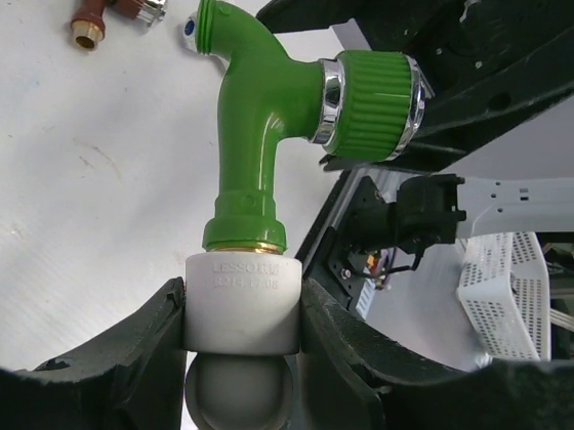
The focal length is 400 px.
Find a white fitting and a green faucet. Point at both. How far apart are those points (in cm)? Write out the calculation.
White fitting: pixel (242, 293), depth ≈ 11.4 cm
Green faucet: pixel (356, 103), depth ≈ 13.5 cm
Offset in the image plane ≈ 7.2 cm
Depth offset = 13.5 − 11.4 = 2.1 cm
Distance = √(offset in the image plane² + depth offset²) = √(7.2² + 2.1²) = 7.5 cm
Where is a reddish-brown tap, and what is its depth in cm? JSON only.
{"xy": [145, 4], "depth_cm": 35.8}
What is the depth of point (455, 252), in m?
0.850
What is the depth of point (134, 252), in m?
0.345
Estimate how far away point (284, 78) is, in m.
0.137
